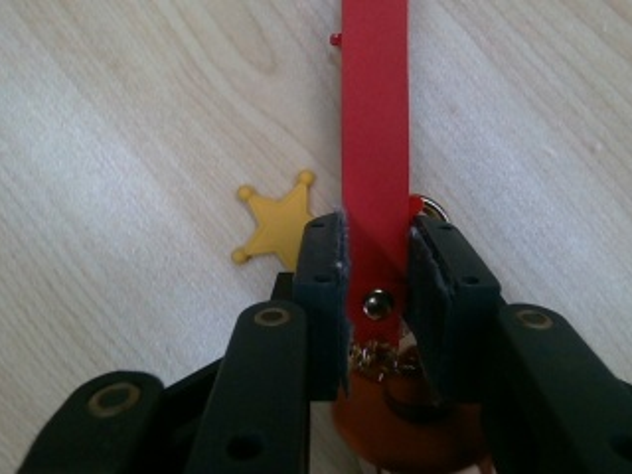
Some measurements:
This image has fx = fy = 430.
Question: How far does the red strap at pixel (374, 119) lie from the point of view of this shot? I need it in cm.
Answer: The red strap at pixel (374, 119) sits about 9.3 centimeters away.

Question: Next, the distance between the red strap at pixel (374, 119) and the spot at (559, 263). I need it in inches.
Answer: I get 2.6 inches.

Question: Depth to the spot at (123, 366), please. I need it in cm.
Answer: Looks like 11.5 centimeters.

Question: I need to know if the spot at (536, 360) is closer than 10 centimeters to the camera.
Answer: Yes.

